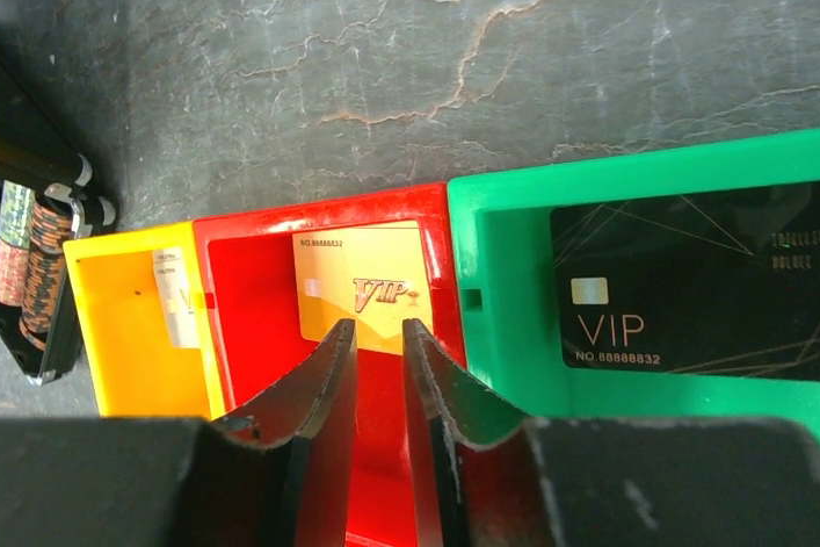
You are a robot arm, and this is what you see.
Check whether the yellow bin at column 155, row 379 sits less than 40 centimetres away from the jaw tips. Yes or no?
yes
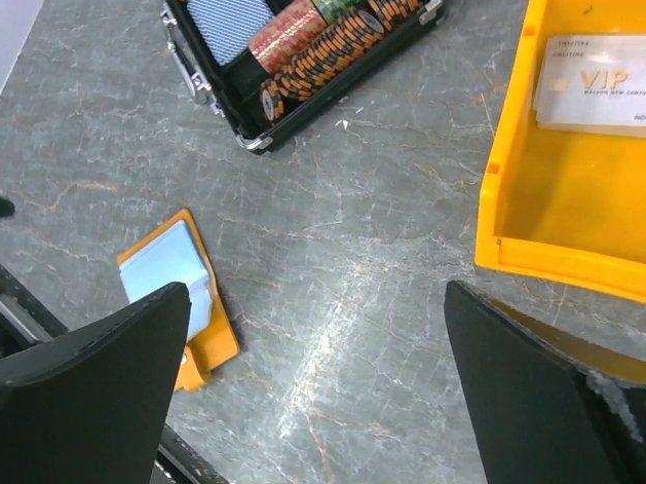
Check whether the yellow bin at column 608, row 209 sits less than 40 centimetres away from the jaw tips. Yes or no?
yes
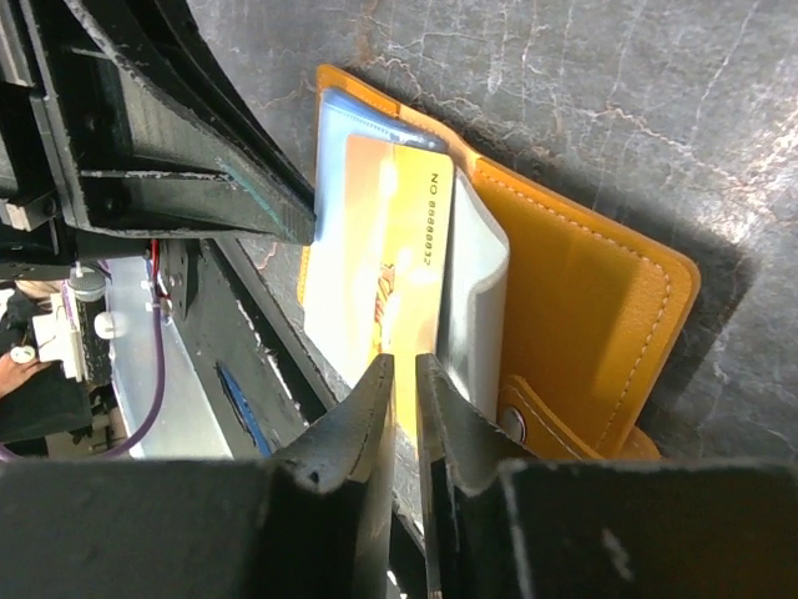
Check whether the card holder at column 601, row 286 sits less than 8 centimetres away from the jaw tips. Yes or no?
yes
